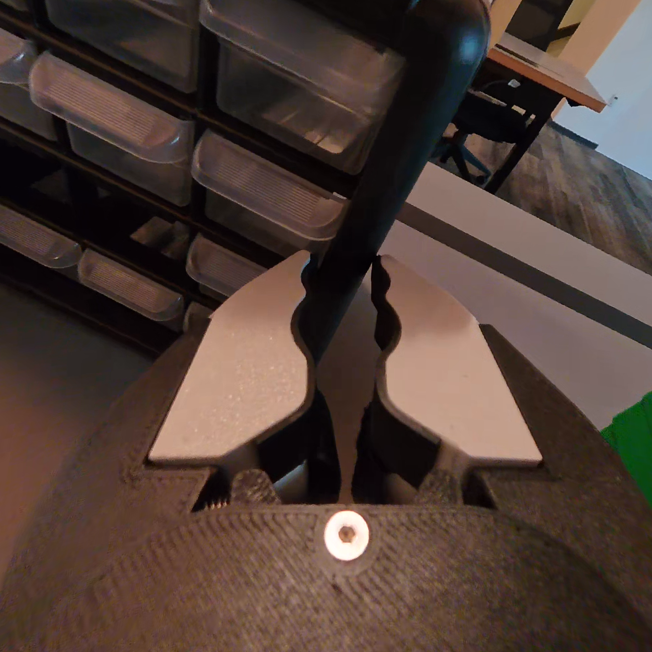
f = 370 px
Operator: depth of the grey table near <502, 299>
Reply in plain English.
Robot: The z-distance from the camera to the grey table near <502, 299> is 37.5 centimetres.
Operator: Need depth of the spot at pixel <314, 319> from the camera. Reply in plain English.
Robot: The camera is separated from the spot at pixel <314, 319> by 14.9 centimetres.
Operator: The spot at pixel <345, 423> is less than 40 centimetres from camera, true? Return a boolean.
Robot: true
Operator: From this vantage point, how far off is the spot at pixel <333, 370>? Reply in plain English.
Robot: The photo places the spot at pixel <333, 370> at a depth of 26.5 centimetres.
